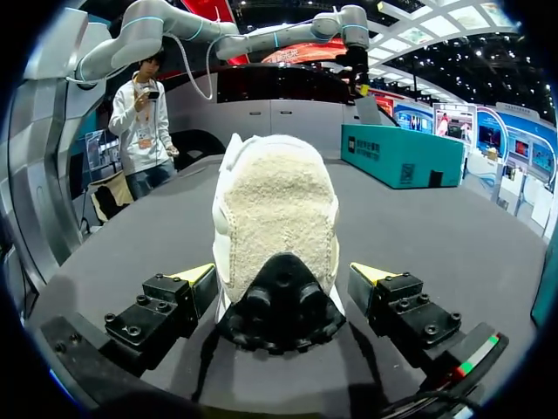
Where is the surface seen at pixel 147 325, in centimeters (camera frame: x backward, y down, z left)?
(-4.3, 4.5, 4.9)

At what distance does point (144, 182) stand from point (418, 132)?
54.05 inches

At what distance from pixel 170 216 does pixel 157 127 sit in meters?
1.181

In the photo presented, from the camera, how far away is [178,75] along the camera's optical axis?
6.746 ft

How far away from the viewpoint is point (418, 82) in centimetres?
421.2

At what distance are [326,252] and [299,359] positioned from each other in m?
0.081

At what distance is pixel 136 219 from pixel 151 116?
3.712 ft

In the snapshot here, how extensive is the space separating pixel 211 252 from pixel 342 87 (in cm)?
282.1

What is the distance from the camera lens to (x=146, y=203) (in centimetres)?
33.6

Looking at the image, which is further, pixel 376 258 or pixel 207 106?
pixel 207 106

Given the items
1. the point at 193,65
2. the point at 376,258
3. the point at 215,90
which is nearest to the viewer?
the point at 376,258

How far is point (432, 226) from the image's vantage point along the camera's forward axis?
0.702 feet

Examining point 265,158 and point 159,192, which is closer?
point 265,158

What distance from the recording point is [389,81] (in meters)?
4.473

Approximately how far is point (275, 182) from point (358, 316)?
121 millimetres

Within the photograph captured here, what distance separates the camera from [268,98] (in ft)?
7.409

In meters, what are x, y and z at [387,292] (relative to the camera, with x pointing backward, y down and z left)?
(-0.061, 0.038, -0.045)

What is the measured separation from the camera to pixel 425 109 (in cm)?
461.4

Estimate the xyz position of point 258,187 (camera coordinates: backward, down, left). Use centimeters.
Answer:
(-7.3, -0.6, 0.9)

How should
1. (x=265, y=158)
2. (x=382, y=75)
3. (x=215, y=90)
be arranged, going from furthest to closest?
(x=382, y=75) > (x=215, y=90) > (x=265, y=158)

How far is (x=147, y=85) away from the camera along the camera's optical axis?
862mm

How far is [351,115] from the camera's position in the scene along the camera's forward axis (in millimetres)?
2357

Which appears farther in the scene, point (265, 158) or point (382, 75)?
point (382, 75)
